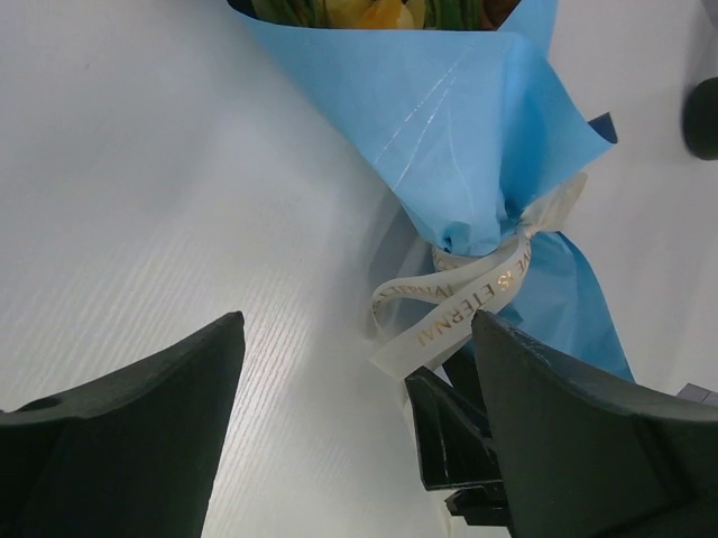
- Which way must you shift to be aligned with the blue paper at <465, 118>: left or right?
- Right!
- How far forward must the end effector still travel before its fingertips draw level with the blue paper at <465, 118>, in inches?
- 3.8 inches forward.
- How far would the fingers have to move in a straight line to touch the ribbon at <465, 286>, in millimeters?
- That's about 126 millimeters.
